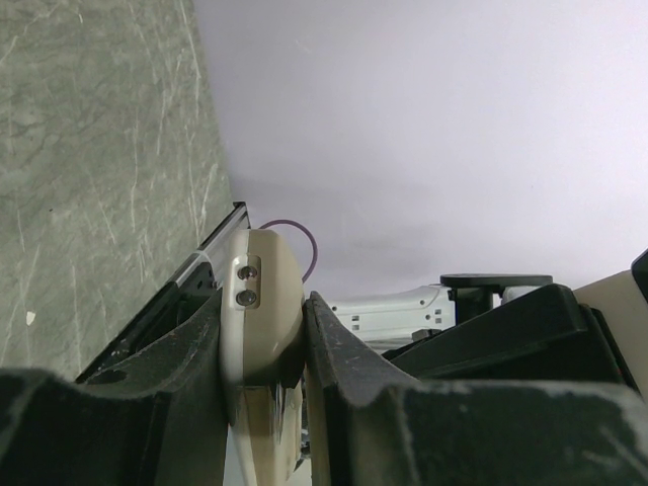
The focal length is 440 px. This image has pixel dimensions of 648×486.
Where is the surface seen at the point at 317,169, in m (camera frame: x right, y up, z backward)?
(-0.012, 0.119, -0.715)

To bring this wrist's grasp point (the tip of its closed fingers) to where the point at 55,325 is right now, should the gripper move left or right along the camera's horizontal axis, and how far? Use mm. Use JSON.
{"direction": "left", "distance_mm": 198}

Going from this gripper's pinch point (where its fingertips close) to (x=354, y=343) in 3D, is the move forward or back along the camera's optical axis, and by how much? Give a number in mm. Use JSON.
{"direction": "back", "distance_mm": 51}

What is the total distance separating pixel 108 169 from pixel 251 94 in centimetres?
32.3

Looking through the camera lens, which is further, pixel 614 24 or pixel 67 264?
pixel 614 24

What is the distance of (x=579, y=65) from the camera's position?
610mm

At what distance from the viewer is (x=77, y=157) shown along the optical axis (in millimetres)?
365

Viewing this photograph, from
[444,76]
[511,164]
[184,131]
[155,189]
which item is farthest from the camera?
[511,164]

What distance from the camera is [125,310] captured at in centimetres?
42.3

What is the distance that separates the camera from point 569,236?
736 mm

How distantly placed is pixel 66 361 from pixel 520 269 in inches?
27.48

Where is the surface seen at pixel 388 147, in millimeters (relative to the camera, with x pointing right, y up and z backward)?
(98, 148, -685)

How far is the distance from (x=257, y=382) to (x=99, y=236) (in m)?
0.344

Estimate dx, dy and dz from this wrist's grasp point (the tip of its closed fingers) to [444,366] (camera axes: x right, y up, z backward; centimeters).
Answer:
(6.9, -3.4, -4.2)

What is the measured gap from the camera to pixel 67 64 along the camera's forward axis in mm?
356

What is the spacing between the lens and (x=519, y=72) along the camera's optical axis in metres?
0.618

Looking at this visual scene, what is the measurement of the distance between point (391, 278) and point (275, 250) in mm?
700

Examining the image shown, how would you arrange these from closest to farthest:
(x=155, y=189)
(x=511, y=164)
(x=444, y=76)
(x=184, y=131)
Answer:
(x=155, y=189) → (x=184, y=131) → (x=444, y=76) → (x=511, y=164)

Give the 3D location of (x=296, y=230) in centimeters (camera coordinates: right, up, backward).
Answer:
(-5.1, 2.2, -77.3)

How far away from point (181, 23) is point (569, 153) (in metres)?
0.580

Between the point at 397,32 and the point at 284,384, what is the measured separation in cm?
60.6

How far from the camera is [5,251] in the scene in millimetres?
290

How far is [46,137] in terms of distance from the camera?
330 millimetres

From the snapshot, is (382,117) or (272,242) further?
(382,117)

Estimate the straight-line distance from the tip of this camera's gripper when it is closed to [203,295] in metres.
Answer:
0.441

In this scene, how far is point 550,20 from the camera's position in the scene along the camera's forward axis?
585mm

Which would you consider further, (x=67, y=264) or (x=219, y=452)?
(x=67, y=264)
